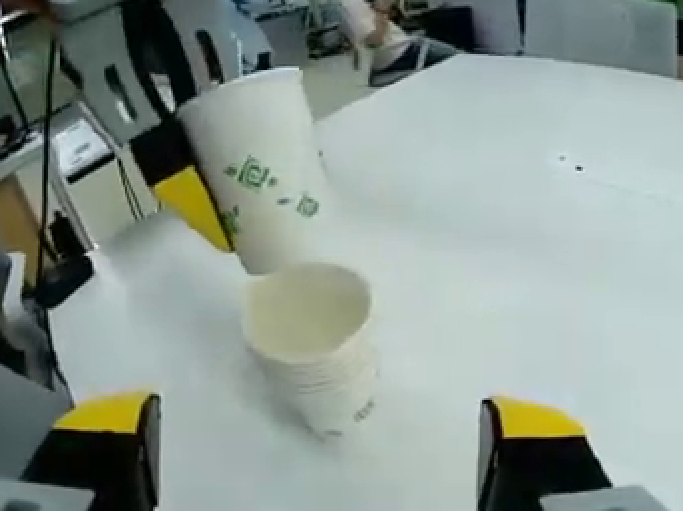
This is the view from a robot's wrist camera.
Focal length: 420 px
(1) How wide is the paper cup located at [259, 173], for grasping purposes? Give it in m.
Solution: 0.051 meters or so.
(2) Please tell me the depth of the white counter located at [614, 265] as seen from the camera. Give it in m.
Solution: Close to 0.318 meters.
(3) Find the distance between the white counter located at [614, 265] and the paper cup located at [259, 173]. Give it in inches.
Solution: 13.4 inches or so.
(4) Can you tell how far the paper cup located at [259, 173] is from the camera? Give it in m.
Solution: That's 0.177 meters.
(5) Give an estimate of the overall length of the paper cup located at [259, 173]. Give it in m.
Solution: Best guess, 0.086 meters.
